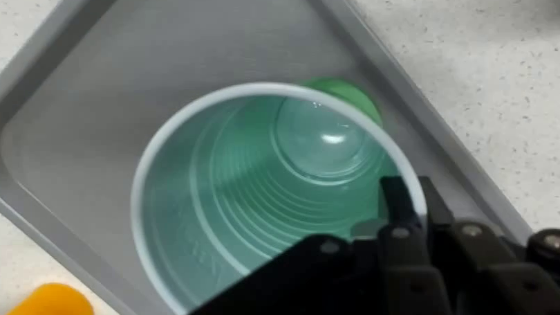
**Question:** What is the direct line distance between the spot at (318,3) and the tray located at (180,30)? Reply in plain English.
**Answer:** 90 mm or so.

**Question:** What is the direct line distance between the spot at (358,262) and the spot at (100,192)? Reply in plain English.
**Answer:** 310 mm or so.

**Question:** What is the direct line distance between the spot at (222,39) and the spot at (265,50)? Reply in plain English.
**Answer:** 27 mm or so.

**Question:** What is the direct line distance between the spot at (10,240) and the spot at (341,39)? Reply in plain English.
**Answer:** 329 mm or so.

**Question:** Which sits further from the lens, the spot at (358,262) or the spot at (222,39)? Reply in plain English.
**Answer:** It would be the spot at (222,39).

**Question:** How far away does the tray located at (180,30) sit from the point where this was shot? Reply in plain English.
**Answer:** Estimated at 318 mm.

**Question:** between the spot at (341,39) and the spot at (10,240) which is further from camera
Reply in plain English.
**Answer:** Farther: the spot at (10,240)

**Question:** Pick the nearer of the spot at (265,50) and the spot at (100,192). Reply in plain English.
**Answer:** The spot at (265,50) is closest.

